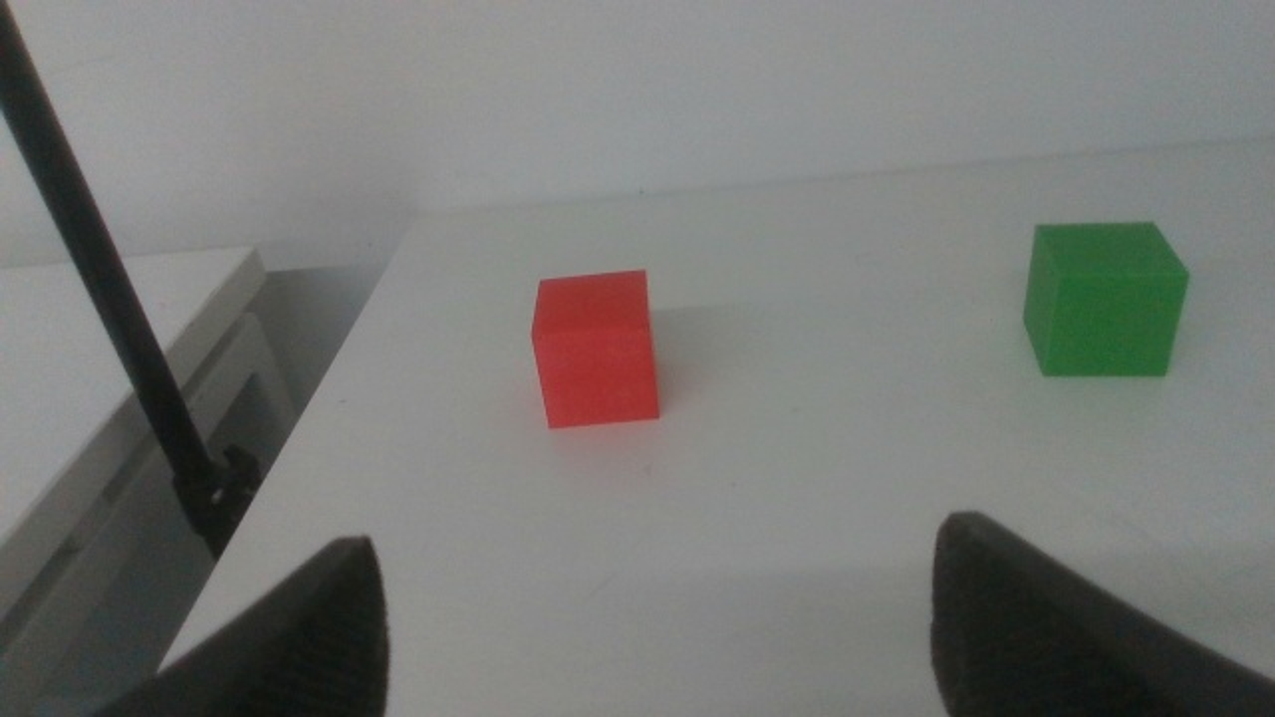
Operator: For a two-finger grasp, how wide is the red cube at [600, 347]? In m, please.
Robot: ~0.05m.
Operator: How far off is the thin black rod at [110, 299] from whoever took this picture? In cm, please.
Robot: ~43cm.
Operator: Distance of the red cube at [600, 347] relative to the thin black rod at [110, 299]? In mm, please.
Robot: ~234mm.
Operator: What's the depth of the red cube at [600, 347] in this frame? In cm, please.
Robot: ~40cm.
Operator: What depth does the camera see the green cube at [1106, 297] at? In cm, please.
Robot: ~38cm.
